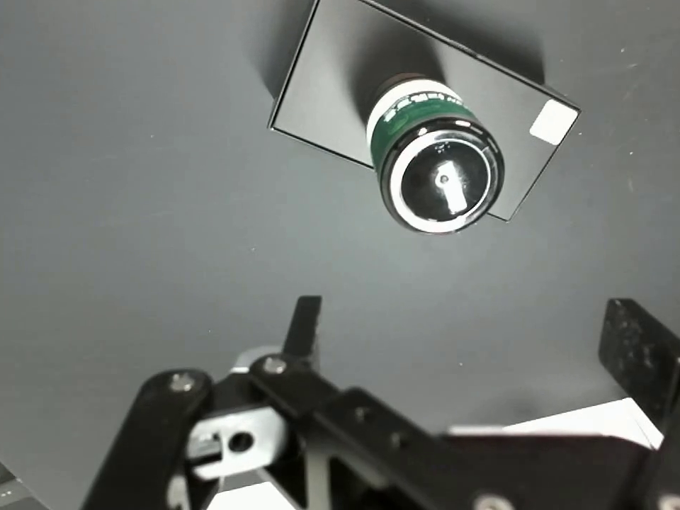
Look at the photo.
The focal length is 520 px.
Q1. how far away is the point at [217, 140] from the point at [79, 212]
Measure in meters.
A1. ~0.143m

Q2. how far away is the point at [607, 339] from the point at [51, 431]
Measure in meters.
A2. ~0.648m

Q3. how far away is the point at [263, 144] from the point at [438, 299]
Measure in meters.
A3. ~0.245m

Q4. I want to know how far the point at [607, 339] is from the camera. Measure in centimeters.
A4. Estimated at 15.5cm.

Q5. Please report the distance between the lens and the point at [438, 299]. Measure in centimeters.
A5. That's 55.0cm.

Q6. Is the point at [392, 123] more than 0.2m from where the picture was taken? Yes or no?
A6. Yes

